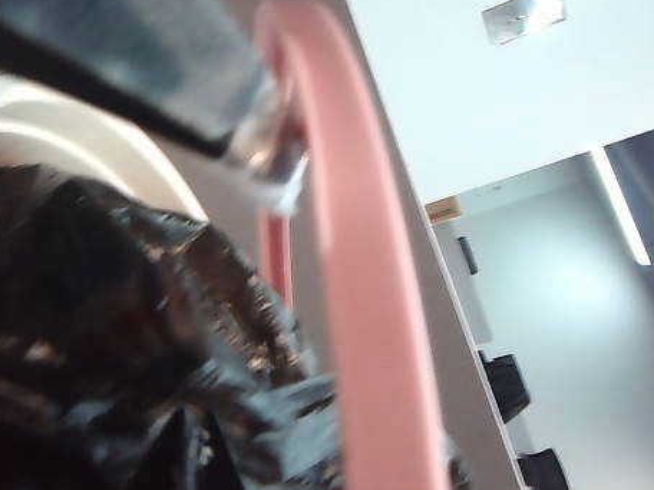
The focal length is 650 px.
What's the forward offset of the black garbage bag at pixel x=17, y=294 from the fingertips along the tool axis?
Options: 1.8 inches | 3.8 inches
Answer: 1.8 inches
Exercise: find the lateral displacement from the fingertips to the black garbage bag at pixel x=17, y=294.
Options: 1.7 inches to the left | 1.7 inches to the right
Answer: 1.7 inches to the left
